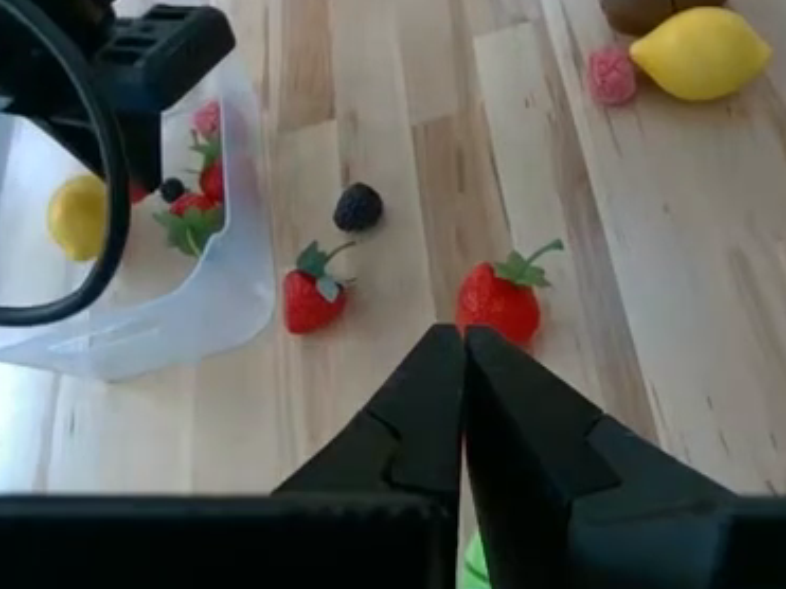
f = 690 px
From the viewpoint of someone standing in front of the camera but facing toward the lens, on which side, left or right, does the black blackberry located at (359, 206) sit relative to the lemon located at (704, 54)?
(A) left
(B) right
(B) right
Reading the picture like a line of English text, which of the black blackberry or the lemon would you reach last?
(A) the lemon
(B) the black blackberry
(A) the lemon
If you cropped rows off the bottom of the photo one at a time, which of the lemon or the red strawberry located at (312, 291) would disappear first?
(A) the lemon
(B) the red strawberry
(B) the red strawberry
Should a centred tool travel towards or away from the left side of the frame to grab the container located at (185, 306)?
(A) towards
(B) away from
(A) towards
